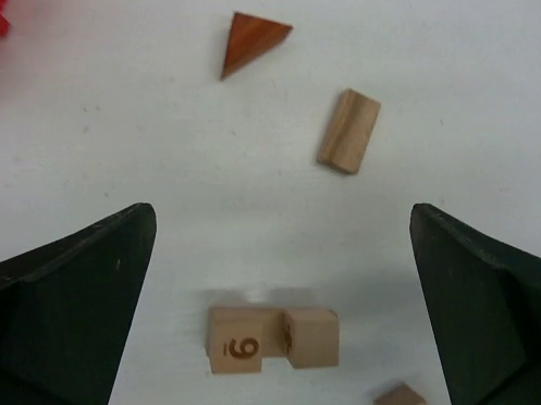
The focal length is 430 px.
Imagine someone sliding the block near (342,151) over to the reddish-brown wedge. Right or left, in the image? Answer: left
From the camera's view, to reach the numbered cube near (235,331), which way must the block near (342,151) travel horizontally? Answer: left
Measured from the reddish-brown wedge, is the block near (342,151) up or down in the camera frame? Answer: down
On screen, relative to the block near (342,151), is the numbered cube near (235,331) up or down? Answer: down
